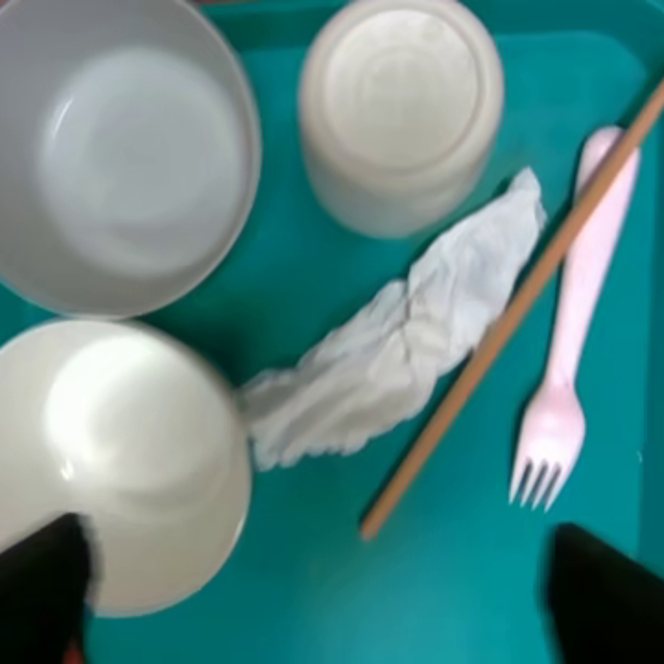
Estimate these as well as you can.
Question: In a 1x2 grid whose cells are indexed by increasing x, which cell contains the small white bowl near (100,432), column 1 or column 0?
Answer: Column 0.

Question: Which way, right or left, is the correct direction to pan the camera to centre the round white bowl near (100,146)?
Answer: Left.

